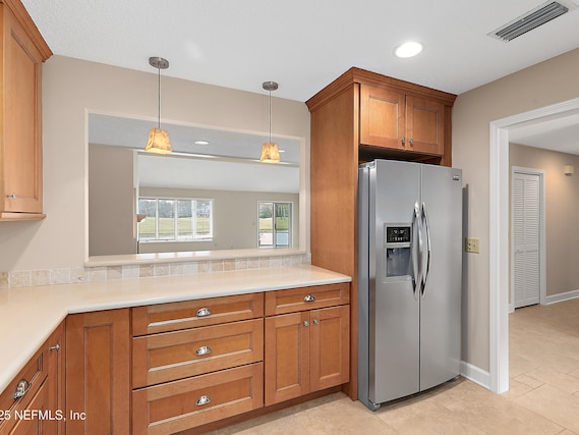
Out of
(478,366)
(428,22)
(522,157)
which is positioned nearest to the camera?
(428,22)

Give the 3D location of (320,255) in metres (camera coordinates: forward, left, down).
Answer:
(2.78, -0.27, 0.33)

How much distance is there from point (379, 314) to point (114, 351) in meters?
1.62

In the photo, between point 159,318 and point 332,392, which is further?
point 332,392

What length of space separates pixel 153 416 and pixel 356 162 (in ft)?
6.70

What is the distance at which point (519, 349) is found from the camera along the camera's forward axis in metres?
3.14

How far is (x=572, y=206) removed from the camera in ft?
16.6

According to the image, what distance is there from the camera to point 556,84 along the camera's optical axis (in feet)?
6.71

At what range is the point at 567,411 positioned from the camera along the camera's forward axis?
213 centimetres

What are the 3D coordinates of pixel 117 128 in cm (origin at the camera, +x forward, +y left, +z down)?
(340, 180, -93)

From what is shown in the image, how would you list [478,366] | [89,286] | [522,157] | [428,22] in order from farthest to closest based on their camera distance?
[522,157]
[478,366]
[89,286]
[428,22]

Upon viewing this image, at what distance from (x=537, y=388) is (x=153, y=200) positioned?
739 cm

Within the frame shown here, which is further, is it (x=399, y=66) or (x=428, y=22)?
(x=399, y=66)

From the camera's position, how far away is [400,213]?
7.38 feet

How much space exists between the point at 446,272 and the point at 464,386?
928mm

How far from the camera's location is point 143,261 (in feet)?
7.64

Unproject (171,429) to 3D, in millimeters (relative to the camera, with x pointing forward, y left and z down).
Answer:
(1837, 670, 1207)

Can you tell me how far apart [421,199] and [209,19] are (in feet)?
5.86

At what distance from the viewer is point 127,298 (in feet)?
5.73

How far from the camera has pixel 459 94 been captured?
106 inches

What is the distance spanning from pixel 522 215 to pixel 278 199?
5.89 meters

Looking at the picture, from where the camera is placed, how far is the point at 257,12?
166 centimetres

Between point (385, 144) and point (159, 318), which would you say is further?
point (385, 144)
